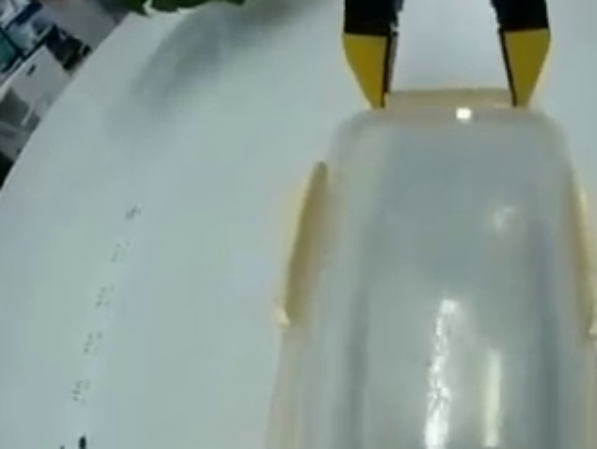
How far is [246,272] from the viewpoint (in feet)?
0.911

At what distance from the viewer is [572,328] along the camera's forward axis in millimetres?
159

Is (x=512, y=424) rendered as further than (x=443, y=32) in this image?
No

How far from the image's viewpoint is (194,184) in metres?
0.360

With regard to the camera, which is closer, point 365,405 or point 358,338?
point 365,405

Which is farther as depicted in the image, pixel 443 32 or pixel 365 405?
pixel 443 32

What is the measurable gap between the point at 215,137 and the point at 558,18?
354 mm

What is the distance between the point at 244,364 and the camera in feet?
0.788

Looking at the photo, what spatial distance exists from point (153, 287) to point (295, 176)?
0.139 m

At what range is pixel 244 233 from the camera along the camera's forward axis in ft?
0.981

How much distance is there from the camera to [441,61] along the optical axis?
330mm

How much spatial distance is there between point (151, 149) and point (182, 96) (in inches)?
3.33

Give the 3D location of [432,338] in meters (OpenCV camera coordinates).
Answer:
(0.062, 0.053, 0.181)

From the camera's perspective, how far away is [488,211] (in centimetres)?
20.6

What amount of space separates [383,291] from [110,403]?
0.226 meters

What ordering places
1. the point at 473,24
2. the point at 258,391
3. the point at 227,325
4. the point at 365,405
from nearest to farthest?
1. the point at 365,405
2. the point at 258,391
3. the point at 227,325
4. the point at 473,24

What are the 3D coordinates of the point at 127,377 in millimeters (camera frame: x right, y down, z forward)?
(-135, 103, 278)

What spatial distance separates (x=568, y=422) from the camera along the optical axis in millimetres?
136

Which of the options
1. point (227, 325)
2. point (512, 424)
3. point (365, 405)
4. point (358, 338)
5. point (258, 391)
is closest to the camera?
point (512, 424)

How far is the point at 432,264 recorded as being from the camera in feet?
0.661

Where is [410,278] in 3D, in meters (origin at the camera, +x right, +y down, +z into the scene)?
(0.056, 0.027, 0.201)

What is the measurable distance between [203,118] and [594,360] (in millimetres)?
402

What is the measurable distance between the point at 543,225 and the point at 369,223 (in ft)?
0.313
